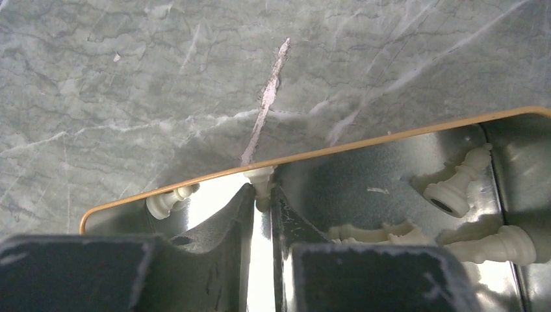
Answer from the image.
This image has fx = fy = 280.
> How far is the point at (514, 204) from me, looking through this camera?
The camera is 12.9 centimeters from the point at (514, 204).
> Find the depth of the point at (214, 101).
16.0 centimeters or so.
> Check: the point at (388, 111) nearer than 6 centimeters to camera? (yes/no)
no
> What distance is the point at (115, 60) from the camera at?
It's about 16.9 centimeters away.
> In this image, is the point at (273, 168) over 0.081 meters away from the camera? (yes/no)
yes
